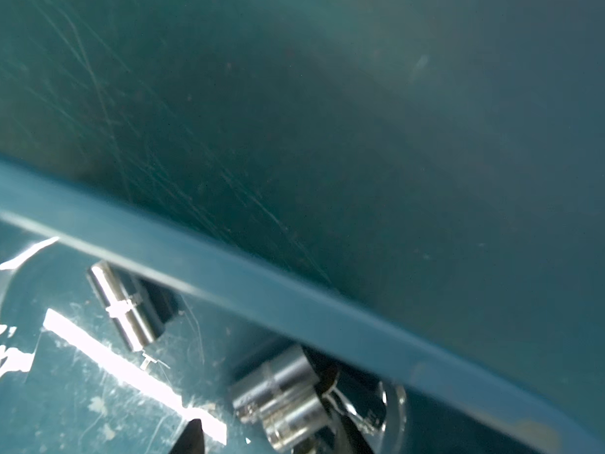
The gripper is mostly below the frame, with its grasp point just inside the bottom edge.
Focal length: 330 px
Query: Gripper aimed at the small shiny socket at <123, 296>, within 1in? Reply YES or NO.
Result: NO
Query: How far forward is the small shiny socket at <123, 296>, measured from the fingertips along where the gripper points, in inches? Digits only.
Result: 0.7
